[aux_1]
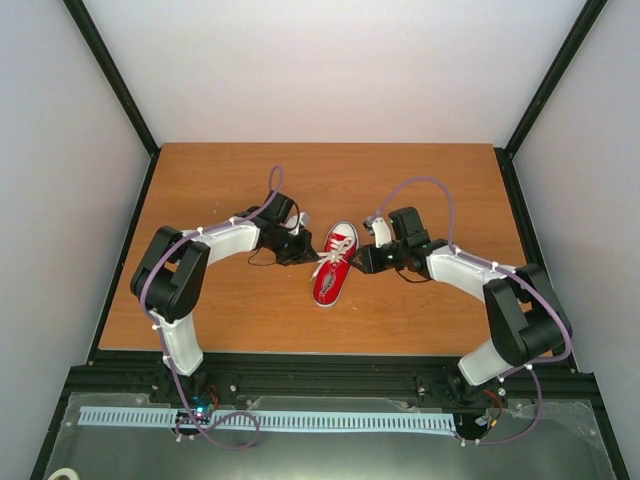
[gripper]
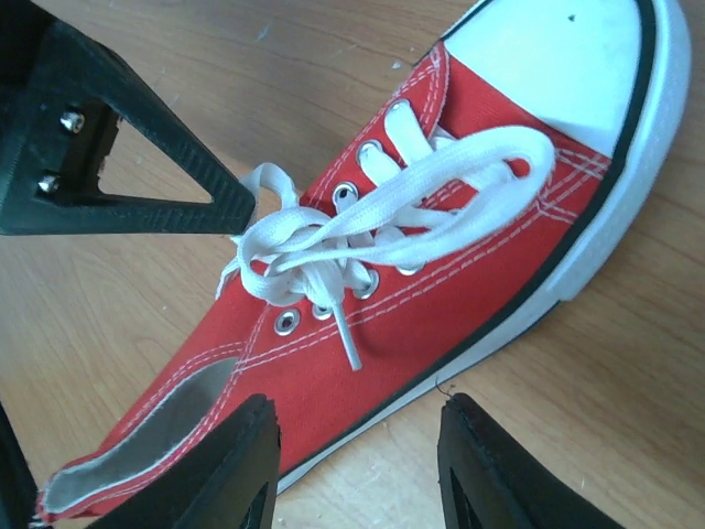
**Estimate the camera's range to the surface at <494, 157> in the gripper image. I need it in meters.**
0.118

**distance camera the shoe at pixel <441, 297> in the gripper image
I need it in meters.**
0.123

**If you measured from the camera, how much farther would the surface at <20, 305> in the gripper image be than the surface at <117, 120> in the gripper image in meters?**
0.178

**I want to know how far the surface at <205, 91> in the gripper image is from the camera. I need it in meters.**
0.271

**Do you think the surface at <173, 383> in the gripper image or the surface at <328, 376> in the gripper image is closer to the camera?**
surface at <328, 376> in the gripper image

